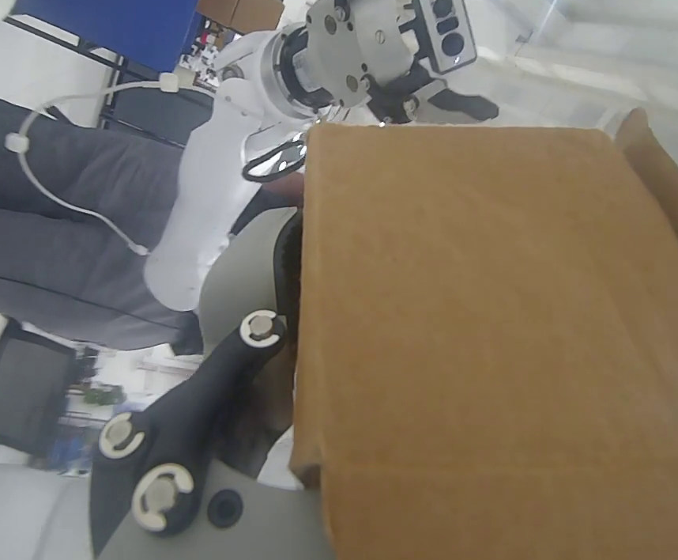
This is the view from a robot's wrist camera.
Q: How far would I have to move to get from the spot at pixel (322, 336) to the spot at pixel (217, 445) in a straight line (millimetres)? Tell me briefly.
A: Roughly 28 millimeters.
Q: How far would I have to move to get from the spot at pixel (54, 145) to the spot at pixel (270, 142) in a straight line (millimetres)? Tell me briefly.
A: Roughly 553 millimeters.
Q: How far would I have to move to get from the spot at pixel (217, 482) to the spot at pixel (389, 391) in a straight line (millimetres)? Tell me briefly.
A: Roughly 32 millimeters.
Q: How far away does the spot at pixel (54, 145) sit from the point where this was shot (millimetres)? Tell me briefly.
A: It's about 634 millimeters away.
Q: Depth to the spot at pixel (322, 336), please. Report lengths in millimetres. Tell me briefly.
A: Roughly 67 millimeters.
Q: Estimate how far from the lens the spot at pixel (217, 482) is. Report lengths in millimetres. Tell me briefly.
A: 63 millimeters.
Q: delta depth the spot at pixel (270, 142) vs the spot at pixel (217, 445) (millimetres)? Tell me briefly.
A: 285 millimeters farther.
